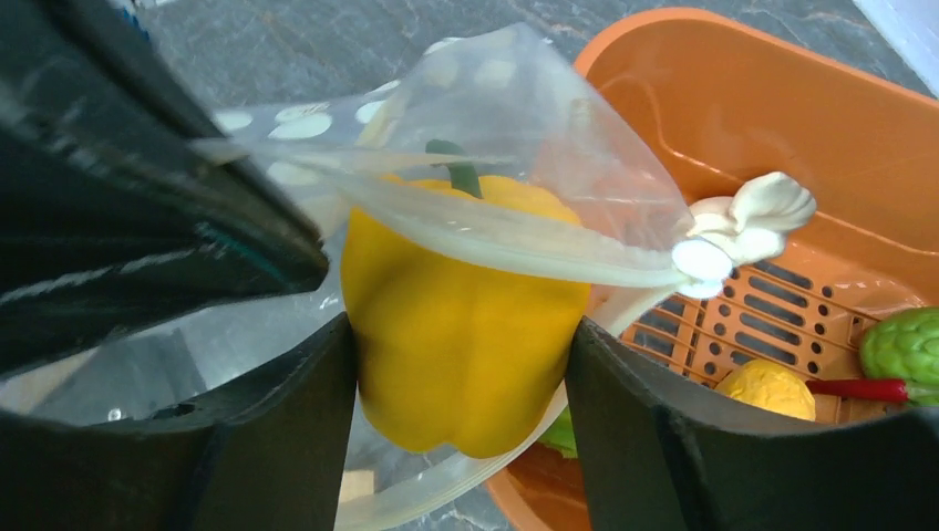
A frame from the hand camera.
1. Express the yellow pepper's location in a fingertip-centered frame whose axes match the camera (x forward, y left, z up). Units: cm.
(-3.9, -0.1, 0.3)
